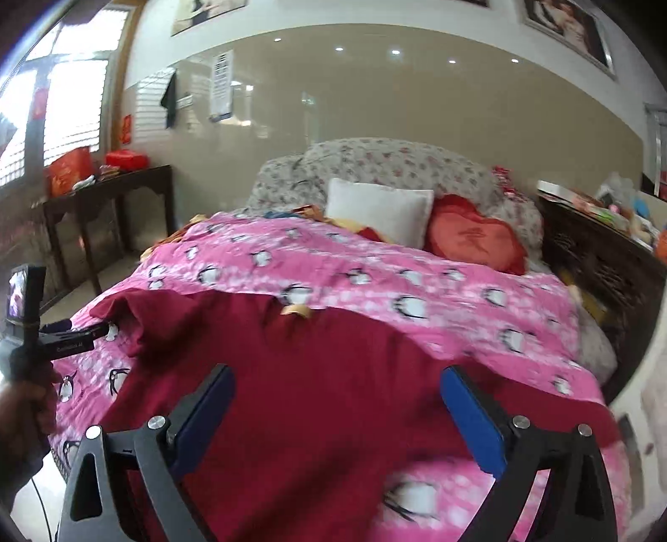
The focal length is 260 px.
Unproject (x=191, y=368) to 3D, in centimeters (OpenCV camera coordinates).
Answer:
(-18.0, 11.9, 27.5)

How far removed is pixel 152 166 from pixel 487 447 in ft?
7.679

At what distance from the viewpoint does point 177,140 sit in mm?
1474

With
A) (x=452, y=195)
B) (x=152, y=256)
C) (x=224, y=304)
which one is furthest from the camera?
(x=452, y=195)

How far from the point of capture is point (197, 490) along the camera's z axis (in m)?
0.146

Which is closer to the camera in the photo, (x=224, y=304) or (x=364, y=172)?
(x=224, y=304)

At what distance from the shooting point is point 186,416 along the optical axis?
6.6 cm

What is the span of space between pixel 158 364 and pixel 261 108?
1510mm

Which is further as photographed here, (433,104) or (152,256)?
(433,104)

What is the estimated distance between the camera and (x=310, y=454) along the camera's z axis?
0.196 metres

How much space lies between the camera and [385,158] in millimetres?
1018

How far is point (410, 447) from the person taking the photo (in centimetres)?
20.5

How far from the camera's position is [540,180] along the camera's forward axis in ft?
3.562

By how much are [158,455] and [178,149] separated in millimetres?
2049

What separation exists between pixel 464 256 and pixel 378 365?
0.694 m

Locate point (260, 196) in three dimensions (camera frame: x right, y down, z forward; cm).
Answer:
(-33.8, -35.5, 115.1)

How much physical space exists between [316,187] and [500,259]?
0.795m

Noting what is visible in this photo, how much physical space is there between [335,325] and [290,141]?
4.236 feet

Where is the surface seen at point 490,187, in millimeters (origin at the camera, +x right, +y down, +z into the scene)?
(676, -379, 941)

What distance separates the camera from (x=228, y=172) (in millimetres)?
1492

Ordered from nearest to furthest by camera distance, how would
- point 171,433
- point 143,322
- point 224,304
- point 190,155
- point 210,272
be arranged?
point 171,433
point 143,322
point 224,304
point 210,272
point 190,155

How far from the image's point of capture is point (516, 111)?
3.190ft

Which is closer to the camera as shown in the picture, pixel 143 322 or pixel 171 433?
pixel 171 433
